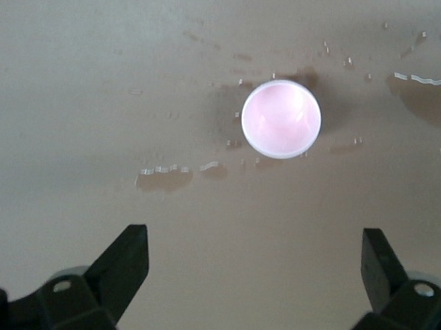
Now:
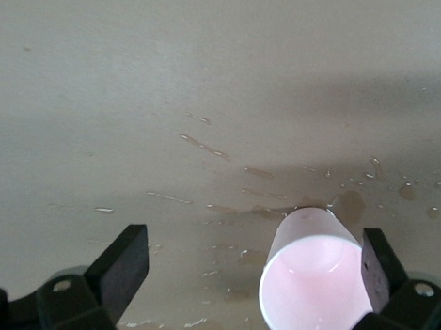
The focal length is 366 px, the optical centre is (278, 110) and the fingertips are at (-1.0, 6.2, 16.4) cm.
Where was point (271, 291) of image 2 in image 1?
[250, 123]
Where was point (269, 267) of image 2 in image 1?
[247, 104]
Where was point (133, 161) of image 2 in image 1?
[151, 54]
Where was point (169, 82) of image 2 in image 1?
out of view
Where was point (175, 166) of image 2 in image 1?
[181, 57]
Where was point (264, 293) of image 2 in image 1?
[245, 123]
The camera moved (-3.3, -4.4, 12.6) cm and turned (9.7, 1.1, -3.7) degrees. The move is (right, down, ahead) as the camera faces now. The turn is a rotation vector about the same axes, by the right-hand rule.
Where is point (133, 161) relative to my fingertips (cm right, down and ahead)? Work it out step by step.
Same point in image 1: (151, 54)
Lens distortion: small
Without the rotation = (151, 54) rotated by (-9.7, -1.1, 3.7) degrees = (147, 108)
Shift in y = 108 - 161 = -53 px
Pixels from centre = 108 - 110 = -2 px
Depth = (focal length × move down - pixels from centre × move ahead) / shift = (366 × (-4.4) - (-2) × 12.6) / (-53) = (-1610.4 - (-25.2)) / (-53) = -1585.2 / (-53) = 29.9 cm
Right of the camera = (x - centre x) × depth / focal length = (133 - 278) × 29.9 / 366 = -11.8 cm
Down from the camera = (y - centre y) × depth / focal length = (161 - 110) × 29.9 / 366 = 4.2 cm
Offset = (right, down, depth) - fingertips = (-11.8, 4.2, 29.9) - (-1.0, 6.2, 16.4) = (-10.8, -2.0, 13.5) cm
Between the fingers? no
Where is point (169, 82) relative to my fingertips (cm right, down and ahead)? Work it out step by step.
Same point in image 1: out of view, so can't triangulate
Depth by eye ≈ 29.5 cm
Right of the camera = (x - centre x) × depth / focal length = (169 - 278) × 29.5 / 366 = -8.8 cm
Down from the camera = (y - centre y) × depth / focal length = (82 - 110) × 29.5 / 366 = -2.3 cm
Offset = (right, down, depth) - fingertips = (-8.8, -2.3, 29.5) - (-1.0, 6.2, 16.4) = (-7.8, -8.5, 13.1) cm
Between the fingers? no
